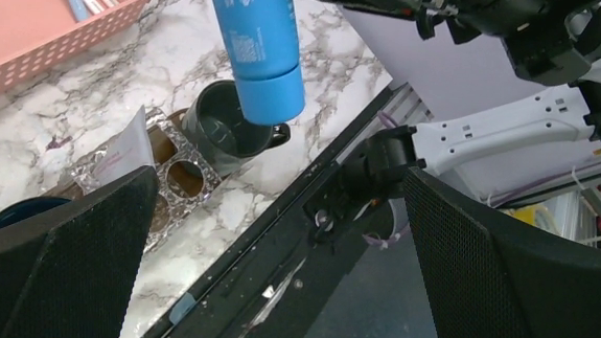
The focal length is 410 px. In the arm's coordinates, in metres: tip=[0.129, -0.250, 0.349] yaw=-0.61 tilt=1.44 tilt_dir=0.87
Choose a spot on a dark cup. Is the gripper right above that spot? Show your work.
Dark cup: pixel (222, 119)
Spot straight below the gripper: (92, 294)
Error right in the image: about 0.094 m
Error up in the image: about 0.205 m
Image right, in the arm's axes = (cos(yaw), sin(yaw)) = (cos(-0.61), sin(-0.61)) = (0.820, -0.573)
Image up, in the arm's axes = (-sin(yaw), cos(yaw)) = (0.573, 0.820)
Move = error right * image right + error up * image up = 0.094 * (0.820, -0.573) + 0.205 * (0.573, 0.820) = (0.195, 0.114) m
Goal = tip + move = (0.129, -0.250) + (0.195, 0.114) = (0.324, -0.136) m
Distance to move = sqrt(0.195^2 + 0.114^2) = 0.226 m
Lined up (within 0.02 m)? 0.226 >= 0.02, so no
